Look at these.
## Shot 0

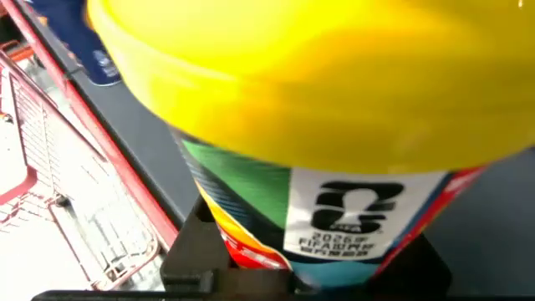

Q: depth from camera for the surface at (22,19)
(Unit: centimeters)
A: around 50.1 cm
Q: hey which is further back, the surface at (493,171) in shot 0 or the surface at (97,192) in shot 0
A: the surface at (97,192) in shot 0
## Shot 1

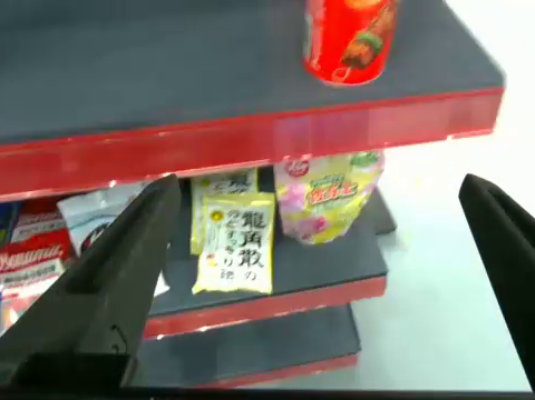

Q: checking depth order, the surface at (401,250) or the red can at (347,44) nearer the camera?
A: the red can at (347,44)
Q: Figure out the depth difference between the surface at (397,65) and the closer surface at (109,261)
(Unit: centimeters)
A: around 20.9 cm
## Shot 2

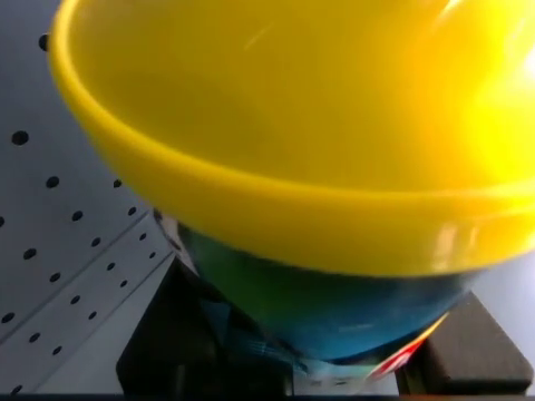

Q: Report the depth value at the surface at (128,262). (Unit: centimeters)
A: around 24.2 cm
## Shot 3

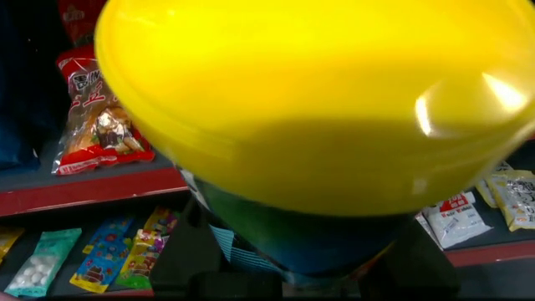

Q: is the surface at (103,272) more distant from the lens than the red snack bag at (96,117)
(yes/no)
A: yes
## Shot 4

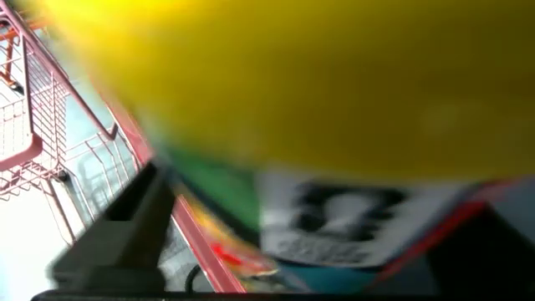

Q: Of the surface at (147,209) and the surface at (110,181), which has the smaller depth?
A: the surface at (147,209)
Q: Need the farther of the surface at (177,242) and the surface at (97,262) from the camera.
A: the surface at (177,242)
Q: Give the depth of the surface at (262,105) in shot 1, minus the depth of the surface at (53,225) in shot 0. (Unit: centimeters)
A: -100.5 cm
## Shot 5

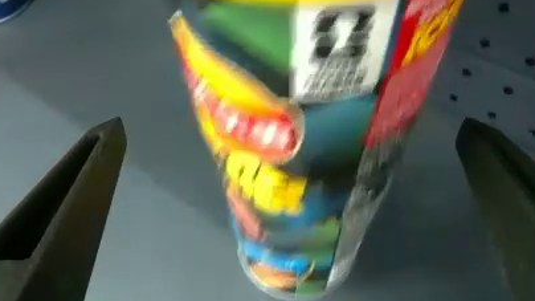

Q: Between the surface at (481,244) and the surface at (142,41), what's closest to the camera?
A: the surface at (481,244)
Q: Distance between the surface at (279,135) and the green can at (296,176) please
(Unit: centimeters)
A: around 1.8 cm
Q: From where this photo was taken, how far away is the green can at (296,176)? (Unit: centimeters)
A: around 11.3 cm
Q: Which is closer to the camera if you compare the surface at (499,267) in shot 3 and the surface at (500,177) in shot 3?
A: the surface at (500,177) in shot 3
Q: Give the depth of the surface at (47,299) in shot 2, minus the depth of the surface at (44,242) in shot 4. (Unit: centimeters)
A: -97.5 cm
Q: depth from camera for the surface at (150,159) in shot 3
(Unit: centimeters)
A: around 44.6 cm
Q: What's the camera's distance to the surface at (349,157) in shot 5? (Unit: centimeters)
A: around 10.8 cm
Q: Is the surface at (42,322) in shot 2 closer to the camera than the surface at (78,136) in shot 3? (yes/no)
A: yes
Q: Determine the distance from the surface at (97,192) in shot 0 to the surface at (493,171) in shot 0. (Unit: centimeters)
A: around 149.0 cm
